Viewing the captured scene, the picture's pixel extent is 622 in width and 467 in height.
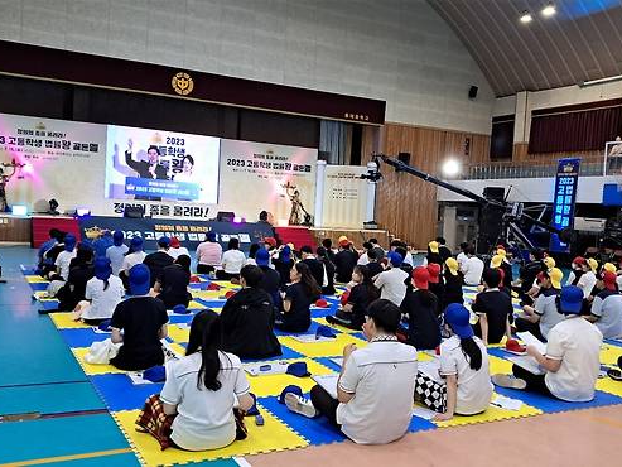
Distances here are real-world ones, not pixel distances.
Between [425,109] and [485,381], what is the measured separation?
23299 millimetres

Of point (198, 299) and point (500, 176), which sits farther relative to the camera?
point (500, 176)

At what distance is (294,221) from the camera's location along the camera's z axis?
2396cm

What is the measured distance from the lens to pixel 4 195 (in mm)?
19138

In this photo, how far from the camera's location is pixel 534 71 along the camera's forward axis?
86.8 ft

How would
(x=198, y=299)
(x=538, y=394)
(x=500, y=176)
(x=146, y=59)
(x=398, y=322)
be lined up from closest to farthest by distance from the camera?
(x=398, y=322), (x=538, y=394), (x=198, y=299), (x=146, y=59), (x=500, y=176)

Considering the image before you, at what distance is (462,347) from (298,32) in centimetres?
2130

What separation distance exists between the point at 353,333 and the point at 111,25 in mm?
16864

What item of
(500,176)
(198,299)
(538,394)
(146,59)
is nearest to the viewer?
(538,394)

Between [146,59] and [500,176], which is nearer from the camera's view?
[146,59]

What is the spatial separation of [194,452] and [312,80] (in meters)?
21.6

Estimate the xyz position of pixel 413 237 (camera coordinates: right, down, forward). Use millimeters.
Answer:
(4402, 190, 26624)

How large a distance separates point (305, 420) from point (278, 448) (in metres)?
0.57

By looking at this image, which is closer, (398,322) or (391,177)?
(398,322)

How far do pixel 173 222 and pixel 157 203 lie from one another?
1761mm

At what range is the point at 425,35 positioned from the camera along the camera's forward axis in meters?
26.8

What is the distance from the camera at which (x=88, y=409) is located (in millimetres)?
4613

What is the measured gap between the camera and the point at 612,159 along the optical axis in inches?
826

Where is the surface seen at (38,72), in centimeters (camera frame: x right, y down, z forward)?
(-865, -511, 1977)

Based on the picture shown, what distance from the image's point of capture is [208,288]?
11045 mm

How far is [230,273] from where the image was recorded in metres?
12.2

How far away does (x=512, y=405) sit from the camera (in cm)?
516

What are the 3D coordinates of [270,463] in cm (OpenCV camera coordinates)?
(-25, 141, 379)
